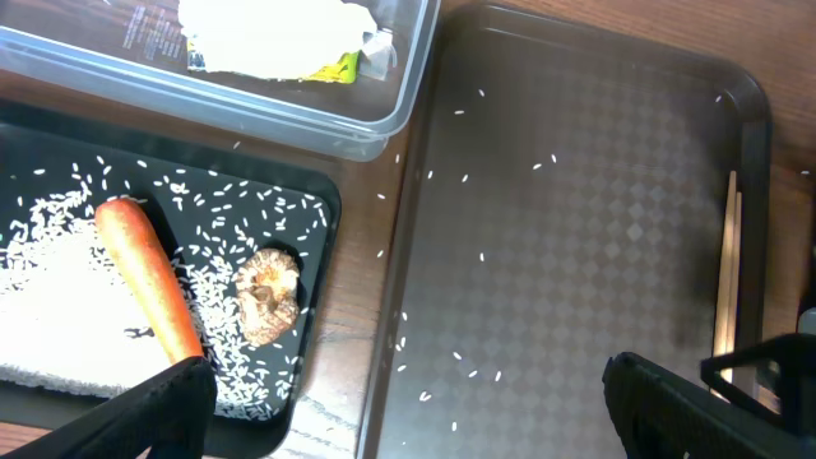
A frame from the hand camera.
(1) Okay, and how long is the small brown wrinkled food chunk, in inches?
Solution: roughly 2.5 inches
(2) What's the minimum gripper opening that fits around the small brown wrinkled food chunk, in inches?
Solution: roughly 1.5 inches
(3) Not the pixel distance, the real one: how far is the shallow black tray at (635, 115) from the carrot at (125, 230), in inches?
Solution: roughly 15.5 inches
(4) Distance of the carrot from the lens, in inches?
Solution: roughly 10.5 inches
